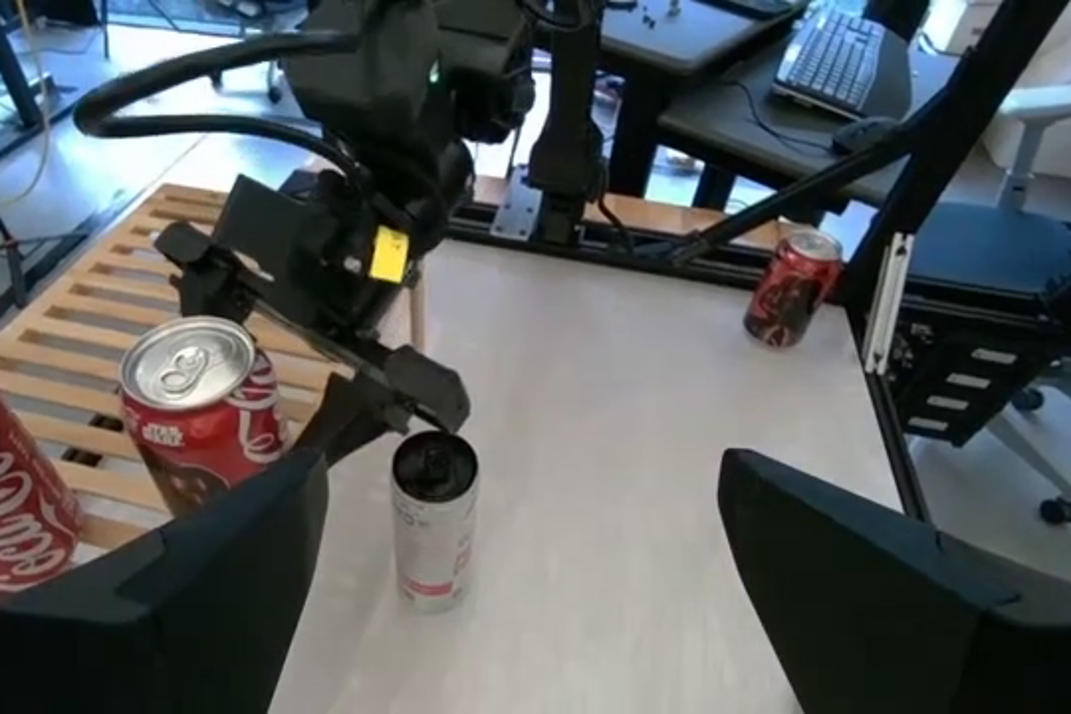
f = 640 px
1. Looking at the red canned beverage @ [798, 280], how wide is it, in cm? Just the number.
6.4
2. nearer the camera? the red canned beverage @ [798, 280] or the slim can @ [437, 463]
slim can
